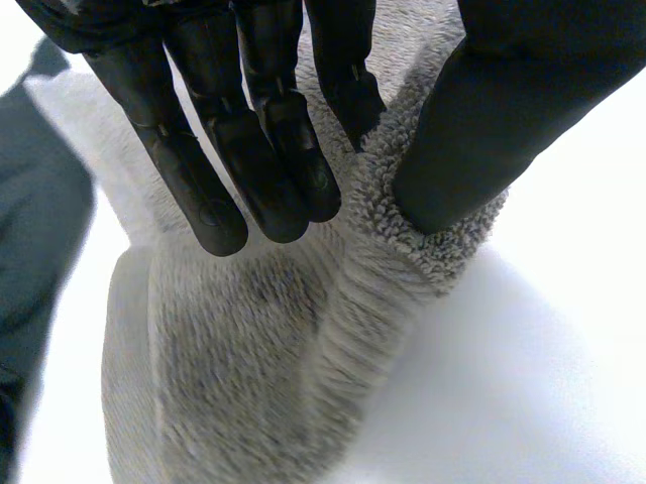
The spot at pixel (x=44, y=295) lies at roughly 8.8 inches from the camera.
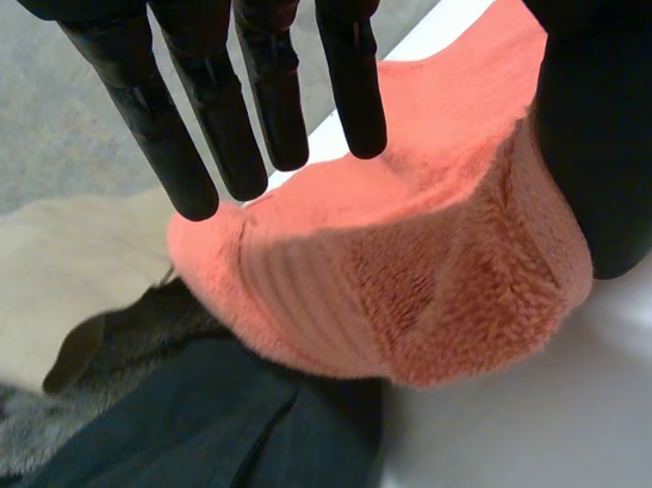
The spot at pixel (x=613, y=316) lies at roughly 5.8 inches from the camera.
